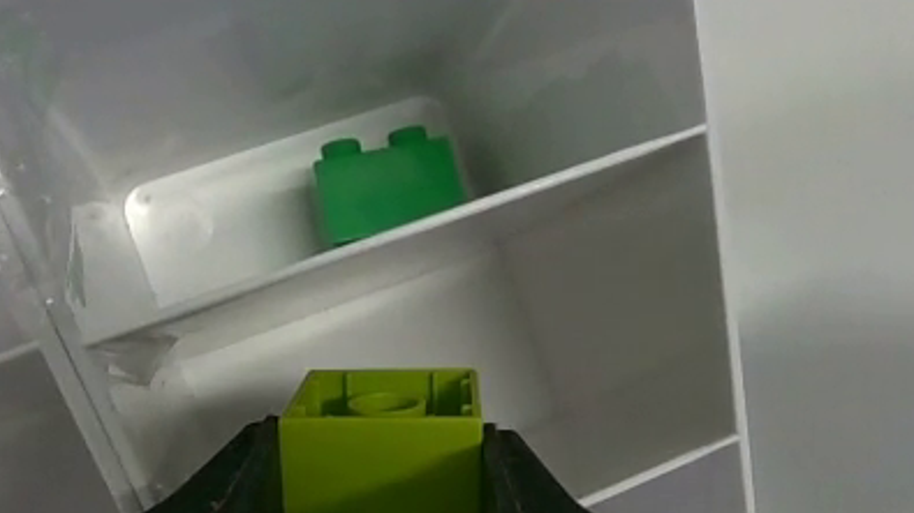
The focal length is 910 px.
sideways move to the white six-compartment tray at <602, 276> = 4.3 centimeters right.
end effector lateral offset to the dark green lego at <382, 186> = 0.2 centimeters left.
measured depth of the dark green lego at <382, 186> = 20.4 centimeters.
measured fingertip distance to the lime-green lego at <382, 440> = 1.2 centimeters.
